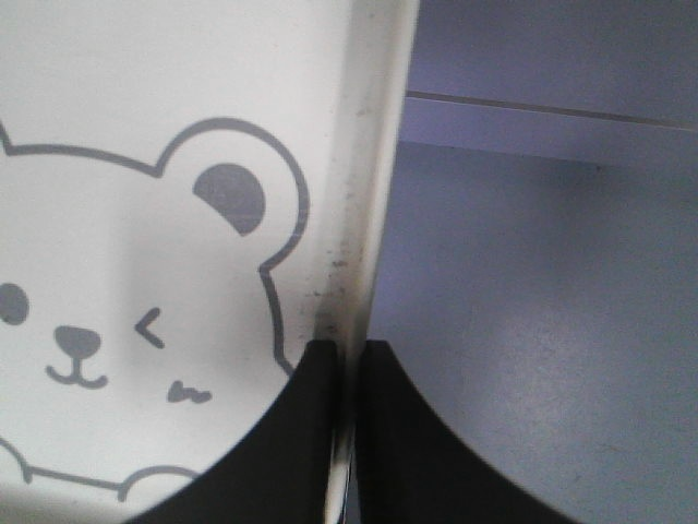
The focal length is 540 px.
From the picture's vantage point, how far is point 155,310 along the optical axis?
0.130 meters

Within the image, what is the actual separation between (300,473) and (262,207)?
0.219 feet

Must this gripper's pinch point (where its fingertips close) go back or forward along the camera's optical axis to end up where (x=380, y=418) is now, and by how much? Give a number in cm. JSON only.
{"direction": "back", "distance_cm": 3.3}

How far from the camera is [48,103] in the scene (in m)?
0.122

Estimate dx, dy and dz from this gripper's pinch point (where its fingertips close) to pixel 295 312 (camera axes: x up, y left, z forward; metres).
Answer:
(0.014, 0.013, 0.007)

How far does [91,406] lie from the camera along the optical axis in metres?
0.137

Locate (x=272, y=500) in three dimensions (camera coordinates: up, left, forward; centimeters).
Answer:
(-3.0, 0.9, 6.3)

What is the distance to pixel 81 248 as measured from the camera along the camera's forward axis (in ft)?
0.423

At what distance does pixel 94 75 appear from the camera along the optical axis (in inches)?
4.74

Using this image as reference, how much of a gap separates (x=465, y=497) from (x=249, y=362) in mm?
76

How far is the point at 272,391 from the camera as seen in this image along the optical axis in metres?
0.131

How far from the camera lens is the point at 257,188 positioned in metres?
0.123

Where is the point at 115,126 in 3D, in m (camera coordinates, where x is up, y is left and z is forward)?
(0.026, 0.052, 0.122)

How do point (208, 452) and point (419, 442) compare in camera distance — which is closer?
point (419, 442)

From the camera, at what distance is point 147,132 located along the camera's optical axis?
0.122 metres

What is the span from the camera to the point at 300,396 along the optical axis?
9.1cm

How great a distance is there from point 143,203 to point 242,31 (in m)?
0.045

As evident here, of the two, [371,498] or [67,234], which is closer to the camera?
[371,498]

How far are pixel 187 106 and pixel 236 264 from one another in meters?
0.037

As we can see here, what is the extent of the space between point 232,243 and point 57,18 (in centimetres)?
6.2

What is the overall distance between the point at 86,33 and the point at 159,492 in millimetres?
111

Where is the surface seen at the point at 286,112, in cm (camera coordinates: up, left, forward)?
(2.8, 1.4, 11.9)

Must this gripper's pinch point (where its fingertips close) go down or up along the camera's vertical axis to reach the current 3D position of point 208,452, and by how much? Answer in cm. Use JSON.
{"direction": "down", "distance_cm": 2.2}

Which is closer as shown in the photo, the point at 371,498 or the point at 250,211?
the point at 371,498

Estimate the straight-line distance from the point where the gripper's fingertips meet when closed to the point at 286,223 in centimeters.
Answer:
3.8
